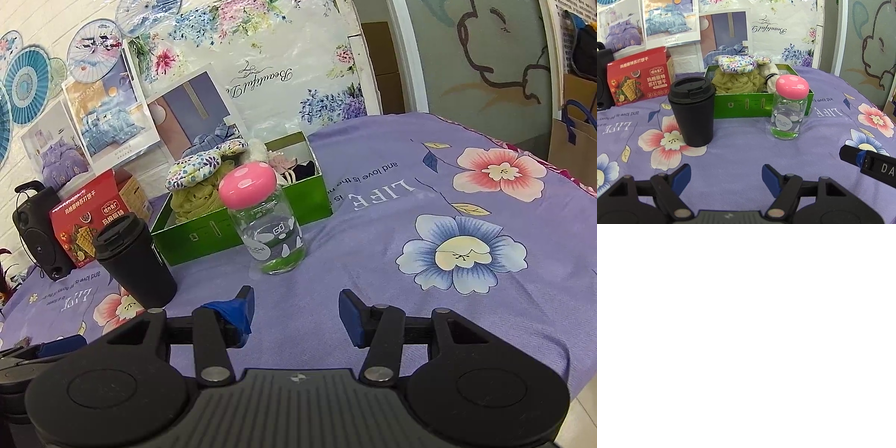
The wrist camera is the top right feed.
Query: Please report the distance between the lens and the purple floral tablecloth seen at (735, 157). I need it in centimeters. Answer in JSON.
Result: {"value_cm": 29.1}
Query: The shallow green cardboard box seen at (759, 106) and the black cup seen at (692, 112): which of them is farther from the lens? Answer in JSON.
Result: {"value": "shallow green cardboard box"}
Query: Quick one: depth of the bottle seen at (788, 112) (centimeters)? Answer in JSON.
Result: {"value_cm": 28.7}
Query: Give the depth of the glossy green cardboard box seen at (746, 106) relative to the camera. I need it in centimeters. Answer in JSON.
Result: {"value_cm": 36.8}
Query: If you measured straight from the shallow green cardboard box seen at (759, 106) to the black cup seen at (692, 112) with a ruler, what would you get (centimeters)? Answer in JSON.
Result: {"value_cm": 17.3}
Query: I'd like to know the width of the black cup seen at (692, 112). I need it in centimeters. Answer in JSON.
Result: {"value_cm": 7.5}
